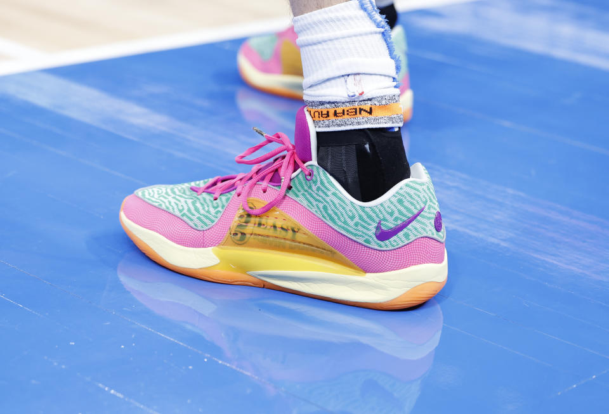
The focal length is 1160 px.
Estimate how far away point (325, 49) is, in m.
1.084
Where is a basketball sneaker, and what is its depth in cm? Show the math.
Pixel: (297, 228)
Opposite edges: (122, 208), (442, 246)
Apparent span = √((442 − 122)² + (246 − 208)²) = 322 px
Physical span ≈ 30.9 cm
Depth = focal length × physical span / apparent span = 1160 × 30.9 / 322 = 111.3 cm
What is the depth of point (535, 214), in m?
1.324
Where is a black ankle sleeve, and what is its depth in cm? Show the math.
Pixel: (364, 160)
Opposite edges: (317, 149), (410, 170)
Apparent span = √((410 − 317)² + (170 − 149)²) = 95 px
Physical span ≈ 8.9 cm
Depth = focal length × physical span / apparent span = 1160 × 8.9 / 95 = 108.7 cm
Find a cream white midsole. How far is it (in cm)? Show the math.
Pixel: (303, 279)
Opposite edges: (125, 226), (443, 279)
Apparent span = √((443 − 125)² + (279 − 226)²) = 322 px
Physical span ≈ 30.7 cm
Depth = focal length × physical span / apparent span = 1160 × 30.7 / 322 = 110.6 cm
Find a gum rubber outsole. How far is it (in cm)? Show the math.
Pixel: (249, 279)
Opposite edges: (125, 231), (434, 295)
Apparent span = √((434 − 125)² + (295 − 231)²) = 316 px
Physical span ≈ 30.9 cm
Depth = focal length × physical span / apparent span = 1160 × 30.9 / 316 = 113.4 cm
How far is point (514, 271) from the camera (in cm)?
118.8
